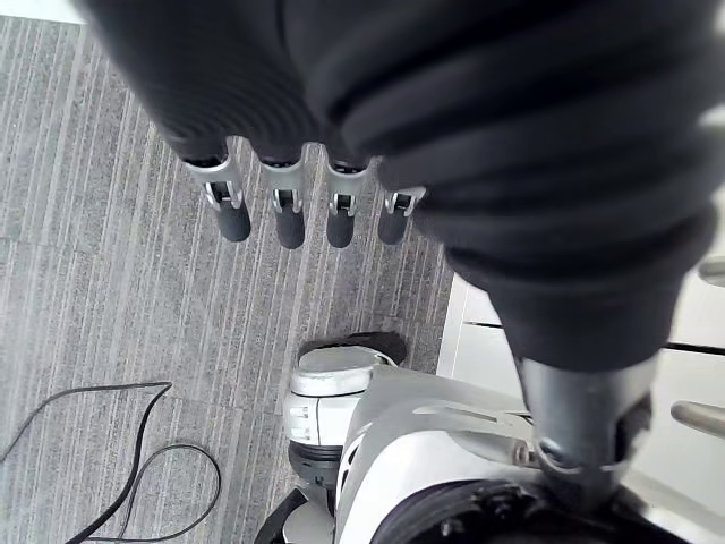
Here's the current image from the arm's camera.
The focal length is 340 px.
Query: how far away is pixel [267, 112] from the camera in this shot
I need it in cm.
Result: 7.5cm.
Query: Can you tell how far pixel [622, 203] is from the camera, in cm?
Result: 5.4cm.
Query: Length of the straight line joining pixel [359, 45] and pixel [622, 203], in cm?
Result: 4.8cm.
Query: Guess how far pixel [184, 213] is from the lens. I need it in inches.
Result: 23.3in.
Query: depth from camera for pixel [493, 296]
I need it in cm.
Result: 7.3cm.
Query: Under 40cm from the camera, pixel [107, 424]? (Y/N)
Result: N.
